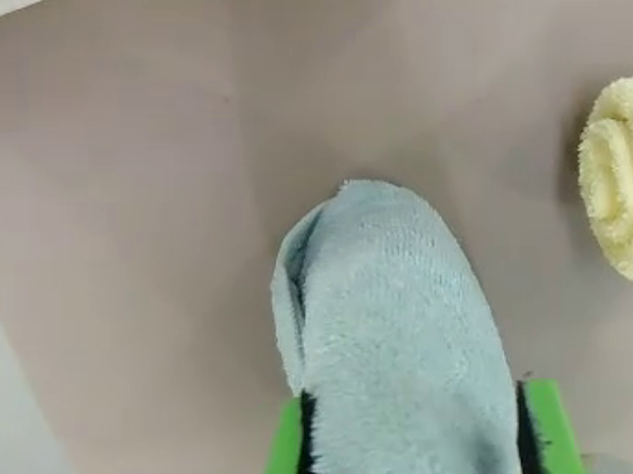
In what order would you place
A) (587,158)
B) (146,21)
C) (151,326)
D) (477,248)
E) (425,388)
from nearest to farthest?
(425,388) < (587,158) < (146,21) < (477,248) < (151,326)

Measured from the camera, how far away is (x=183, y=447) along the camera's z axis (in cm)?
34.4

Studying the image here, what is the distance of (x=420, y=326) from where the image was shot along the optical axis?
15.0cm

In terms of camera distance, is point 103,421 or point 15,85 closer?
point 15,85

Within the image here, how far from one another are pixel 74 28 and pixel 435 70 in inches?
6.15

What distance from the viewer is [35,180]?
295 mm

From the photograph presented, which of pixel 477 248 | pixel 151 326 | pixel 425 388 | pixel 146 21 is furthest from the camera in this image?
pixel 151 326

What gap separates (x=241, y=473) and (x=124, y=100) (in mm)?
205

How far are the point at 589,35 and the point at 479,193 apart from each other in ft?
0.28

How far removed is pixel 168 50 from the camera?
27.1 cm

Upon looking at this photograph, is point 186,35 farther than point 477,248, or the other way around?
point 477,248

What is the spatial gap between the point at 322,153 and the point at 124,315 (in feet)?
0.41

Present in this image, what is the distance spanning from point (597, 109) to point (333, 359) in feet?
0.54

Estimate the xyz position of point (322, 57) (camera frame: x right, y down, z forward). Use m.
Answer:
(0.002, -0.074, 0.269)

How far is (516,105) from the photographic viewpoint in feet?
0.89

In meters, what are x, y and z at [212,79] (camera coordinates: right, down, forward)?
(-0.044, -0.066, 0.274)

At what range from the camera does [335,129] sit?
279mm

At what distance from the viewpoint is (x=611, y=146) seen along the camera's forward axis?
0.737 feet

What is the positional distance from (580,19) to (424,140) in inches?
3.37

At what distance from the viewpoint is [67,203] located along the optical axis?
0.30 metres

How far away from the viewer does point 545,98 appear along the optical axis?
0.27m

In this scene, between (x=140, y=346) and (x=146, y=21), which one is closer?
(x=146, y=21)

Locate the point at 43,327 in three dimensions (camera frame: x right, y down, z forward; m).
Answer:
(-0.141, 0.046, 0.323)
